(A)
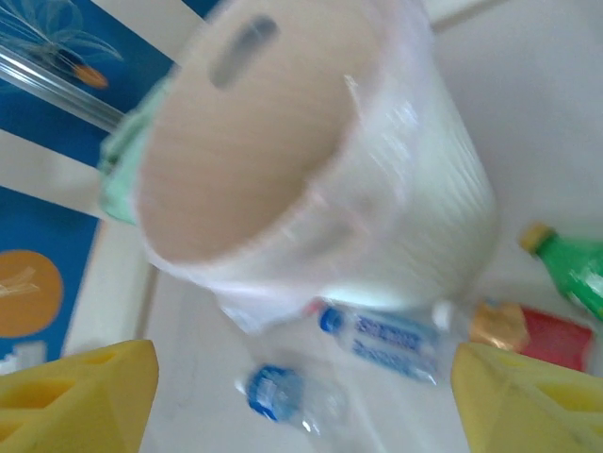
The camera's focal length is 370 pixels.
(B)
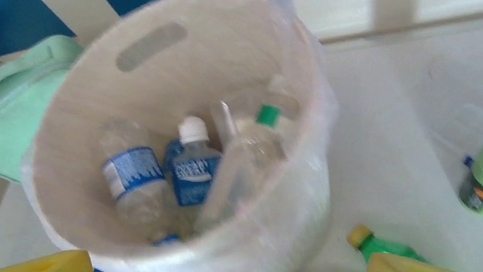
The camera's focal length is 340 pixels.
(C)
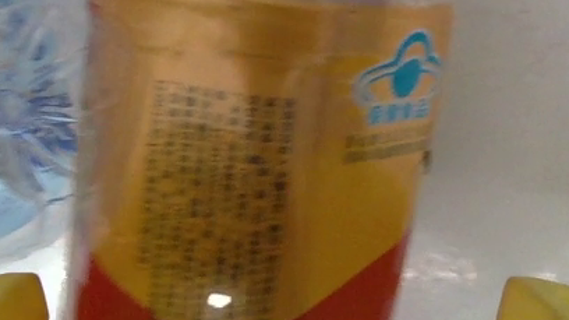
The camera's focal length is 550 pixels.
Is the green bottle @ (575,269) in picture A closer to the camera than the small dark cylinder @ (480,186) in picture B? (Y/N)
Y
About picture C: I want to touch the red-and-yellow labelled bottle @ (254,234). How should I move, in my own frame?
Left 0.2 cm; up 2.8 cm; back 1.6 cm
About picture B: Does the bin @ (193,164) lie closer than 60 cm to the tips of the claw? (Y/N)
Y
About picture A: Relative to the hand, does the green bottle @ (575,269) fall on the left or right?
Right
